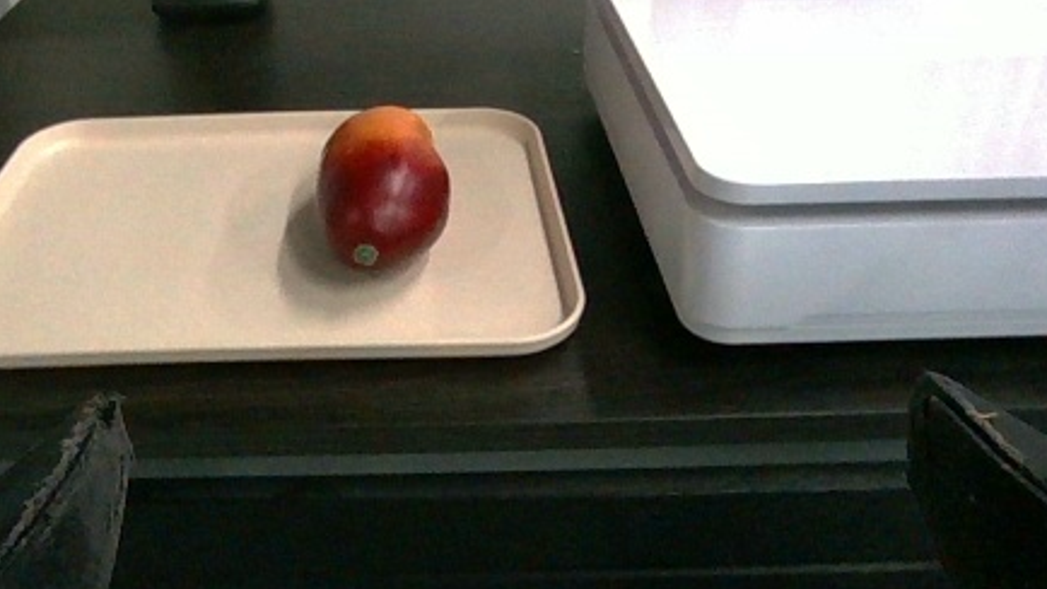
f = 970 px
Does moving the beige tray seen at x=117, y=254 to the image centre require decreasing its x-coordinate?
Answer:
no
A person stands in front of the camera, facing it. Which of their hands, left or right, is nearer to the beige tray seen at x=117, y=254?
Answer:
right
